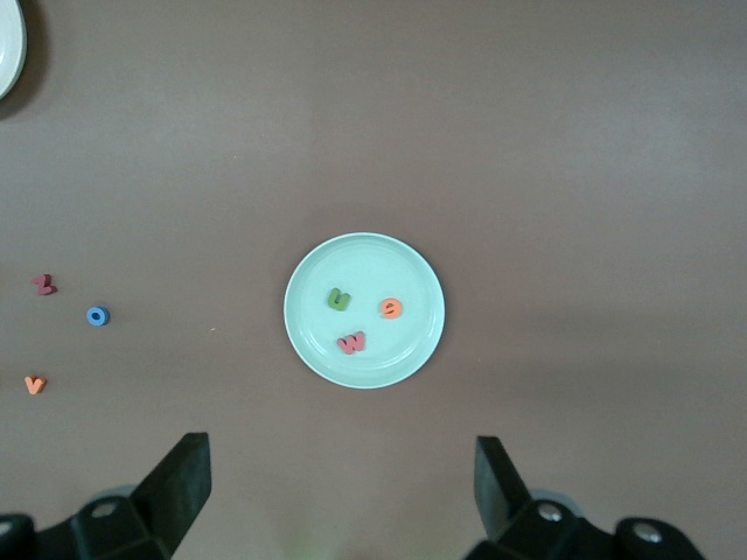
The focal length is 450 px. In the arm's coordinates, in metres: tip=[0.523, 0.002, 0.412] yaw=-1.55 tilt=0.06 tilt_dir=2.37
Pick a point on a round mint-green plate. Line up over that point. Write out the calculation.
Round mint-green plate: pixel (371, 267)
Where the gripper would land: (378, 277)
Gap right in the picture ≈ -0.008 m
Gap up in the picture ≈ 0.013 m
Picture right, in the arm's axes = (cos(yaw), sin(yaw)) = (cos(-1.55), sin(-1.55)) = (0.021, -1.000)
Picture up, in the arm's axes = (-sin(yaw), cos(yaw)) = (1.000, 0.021)
Move = gap right × picture right + gap up × picture up = -0.008 × (0.021, -1.000) + 0.013 × (1.000, 0.021) = (0.013, 0.008) m
Goal = tip + move = (0.523, 0.002) + (0.013, 0.008) = (0.536, 0.010) m
Length of the move = √(0.013² + 0.008²) = 0.015 m
Lined up before moving (within 0.02 m)? 0.015 < 0.02, so yes
